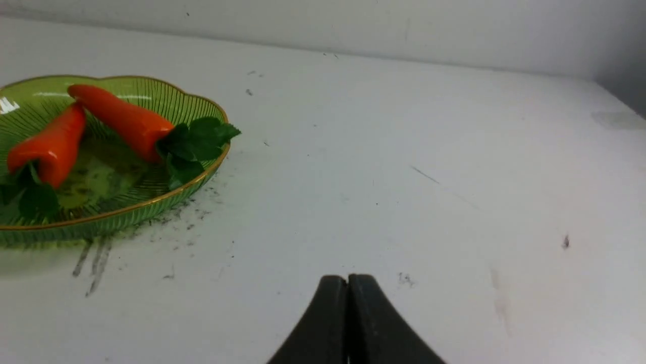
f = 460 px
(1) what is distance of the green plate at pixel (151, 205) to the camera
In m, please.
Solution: 0.313 m
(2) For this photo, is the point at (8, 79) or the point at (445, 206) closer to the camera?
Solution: The point at (445, 206)
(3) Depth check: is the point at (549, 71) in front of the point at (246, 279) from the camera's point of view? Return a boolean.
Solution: False
